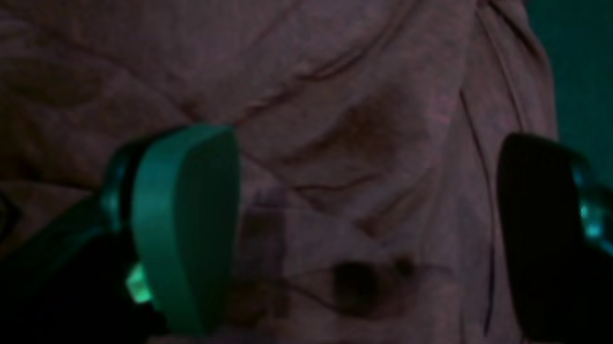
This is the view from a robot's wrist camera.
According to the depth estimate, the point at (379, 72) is 0.167 meters from the camera.
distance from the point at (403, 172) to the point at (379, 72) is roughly 0.036 meters
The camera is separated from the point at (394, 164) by 0.172 meters.
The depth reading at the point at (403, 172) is 0.171 meters.
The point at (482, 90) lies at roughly 0.170 meters from the camera.
